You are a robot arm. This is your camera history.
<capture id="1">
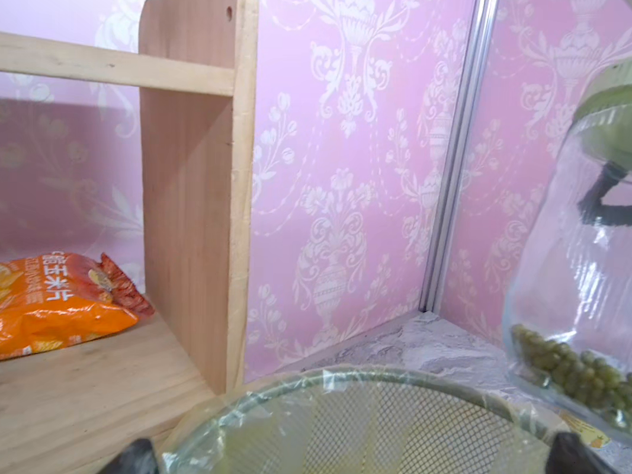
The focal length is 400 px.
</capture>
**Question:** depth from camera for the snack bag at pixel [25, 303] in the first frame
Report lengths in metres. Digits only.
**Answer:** 0.323

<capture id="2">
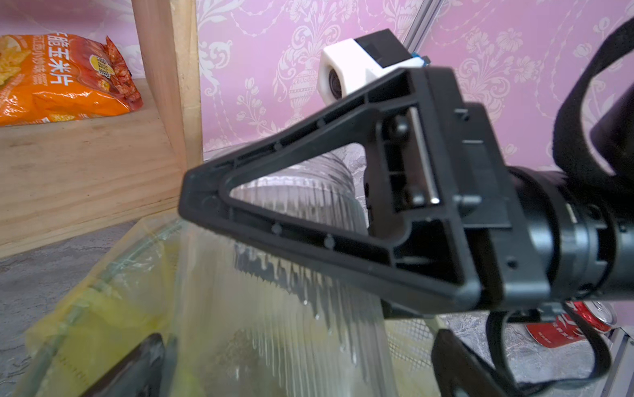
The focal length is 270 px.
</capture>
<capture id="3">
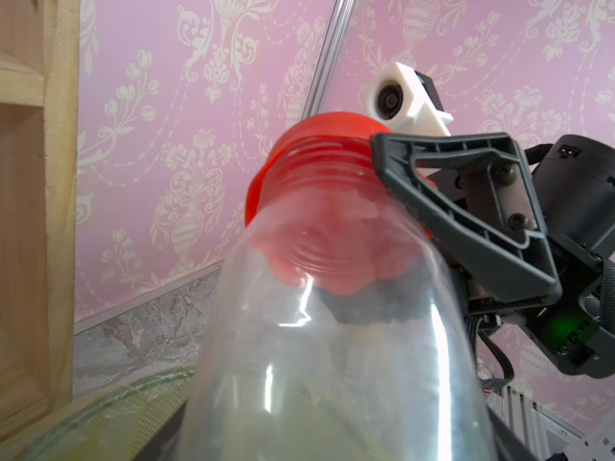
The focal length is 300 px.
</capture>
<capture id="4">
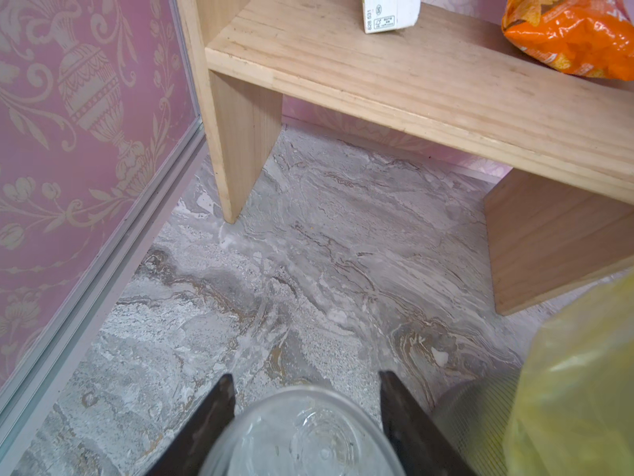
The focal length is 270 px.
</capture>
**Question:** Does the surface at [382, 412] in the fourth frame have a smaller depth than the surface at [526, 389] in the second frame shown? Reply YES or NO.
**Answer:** YES

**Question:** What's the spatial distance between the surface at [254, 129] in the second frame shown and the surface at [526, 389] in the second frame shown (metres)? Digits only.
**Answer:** 0.630

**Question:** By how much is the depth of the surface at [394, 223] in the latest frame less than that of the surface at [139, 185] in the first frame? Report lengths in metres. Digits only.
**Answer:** 0.082

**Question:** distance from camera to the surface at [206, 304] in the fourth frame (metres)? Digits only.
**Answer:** 0.308

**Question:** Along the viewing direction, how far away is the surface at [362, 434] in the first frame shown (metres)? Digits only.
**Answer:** 0.253

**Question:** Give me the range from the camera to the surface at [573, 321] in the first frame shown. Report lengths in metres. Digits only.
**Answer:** 0.141

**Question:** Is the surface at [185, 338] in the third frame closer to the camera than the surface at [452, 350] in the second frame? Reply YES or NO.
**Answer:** NO

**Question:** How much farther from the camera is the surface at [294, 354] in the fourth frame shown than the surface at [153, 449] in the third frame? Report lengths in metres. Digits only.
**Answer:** 0.227

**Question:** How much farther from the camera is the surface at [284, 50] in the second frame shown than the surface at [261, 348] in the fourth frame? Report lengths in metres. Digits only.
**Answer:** 0.246

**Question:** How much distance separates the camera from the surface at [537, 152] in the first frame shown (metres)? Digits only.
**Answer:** 0.747

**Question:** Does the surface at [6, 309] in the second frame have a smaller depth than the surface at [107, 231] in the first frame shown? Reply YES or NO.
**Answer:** YES

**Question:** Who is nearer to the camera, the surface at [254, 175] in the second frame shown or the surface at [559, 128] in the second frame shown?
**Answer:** surface at [254, 175] in the second frame shown

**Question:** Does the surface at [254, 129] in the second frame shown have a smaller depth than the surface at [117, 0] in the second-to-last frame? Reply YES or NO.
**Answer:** NO

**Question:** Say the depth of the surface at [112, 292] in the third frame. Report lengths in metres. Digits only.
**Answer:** 0.608

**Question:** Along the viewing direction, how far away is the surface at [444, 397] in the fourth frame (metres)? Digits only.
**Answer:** 0.298

